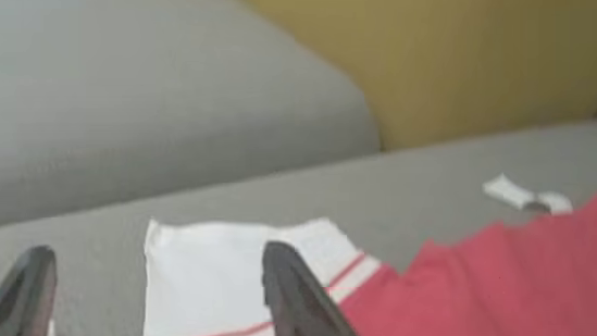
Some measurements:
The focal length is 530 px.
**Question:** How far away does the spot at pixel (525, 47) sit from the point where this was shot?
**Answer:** 68.3cm

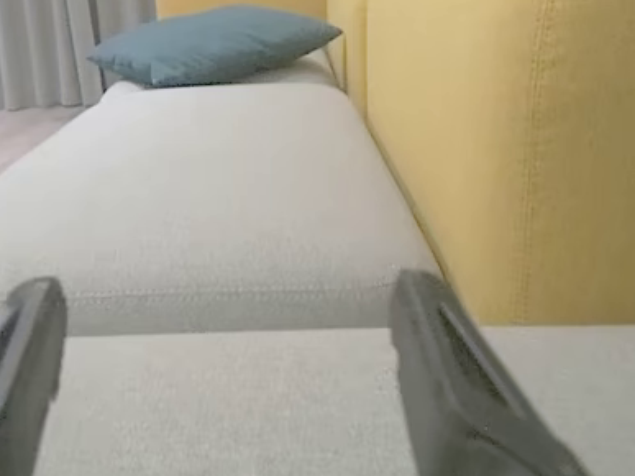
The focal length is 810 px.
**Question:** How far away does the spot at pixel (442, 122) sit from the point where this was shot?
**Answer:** 82.0cm

